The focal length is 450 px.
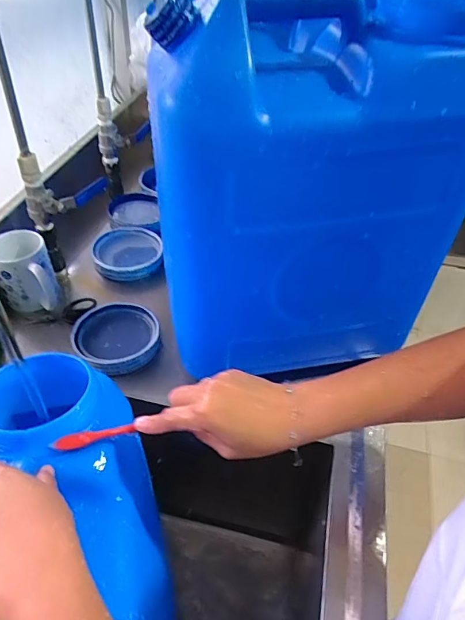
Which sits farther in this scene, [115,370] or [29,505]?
[115,370]

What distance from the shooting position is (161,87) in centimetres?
36.6

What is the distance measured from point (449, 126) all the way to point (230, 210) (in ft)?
0.667

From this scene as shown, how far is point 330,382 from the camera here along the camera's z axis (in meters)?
0.393

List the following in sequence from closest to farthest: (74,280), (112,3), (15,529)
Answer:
(15,529)
(74,280)
(112,3)

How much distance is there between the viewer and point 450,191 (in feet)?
1.486

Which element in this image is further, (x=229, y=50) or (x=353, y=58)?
(x=353, y=58)

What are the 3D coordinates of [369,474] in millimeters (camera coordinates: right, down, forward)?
(157, 189, 510)

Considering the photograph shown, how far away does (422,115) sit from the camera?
0.384 m

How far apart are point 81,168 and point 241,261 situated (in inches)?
22.49

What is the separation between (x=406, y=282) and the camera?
515mm

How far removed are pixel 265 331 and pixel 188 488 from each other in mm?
437

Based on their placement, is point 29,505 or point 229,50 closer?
point 29,505

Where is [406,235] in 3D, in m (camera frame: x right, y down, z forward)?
(0.179, -0.077, 0.469)

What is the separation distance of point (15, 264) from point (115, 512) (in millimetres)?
392

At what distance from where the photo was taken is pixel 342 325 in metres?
0.540

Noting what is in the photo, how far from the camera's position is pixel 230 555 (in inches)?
30.76

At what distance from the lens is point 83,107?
1022mm

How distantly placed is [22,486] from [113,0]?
44.07 inches

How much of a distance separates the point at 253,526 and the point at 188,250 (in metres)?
0.580

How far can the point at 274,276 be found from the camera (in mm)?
464

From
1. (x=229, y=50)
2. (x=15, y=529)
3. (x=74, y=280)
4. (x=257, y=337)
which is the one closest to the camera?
(x=15, y=529)

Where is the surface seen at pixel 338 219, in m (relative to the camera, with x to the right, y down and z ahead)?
(0.100, -0.085, 0.425)
